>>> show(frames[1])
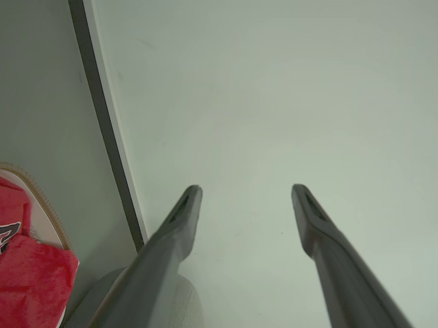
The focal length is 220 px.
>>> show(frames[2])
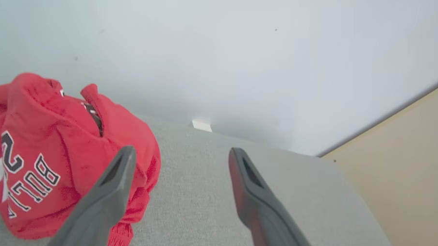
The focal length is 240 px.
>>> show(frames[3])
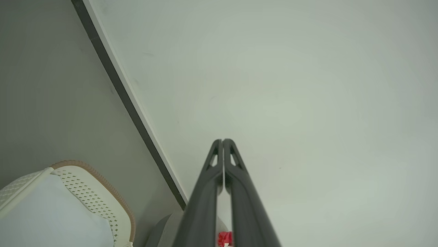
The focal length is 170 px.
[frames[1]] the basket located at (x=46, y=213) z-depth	0.395 m.
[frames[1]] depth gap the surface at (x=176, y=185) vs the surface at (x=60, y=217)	0.185 m.
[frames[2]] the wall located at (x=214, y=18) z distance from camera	0.491 m.
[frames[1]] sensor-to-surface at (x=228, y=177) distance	0.727 m.
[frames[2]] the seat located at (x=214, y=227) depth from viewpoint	0.338 m.
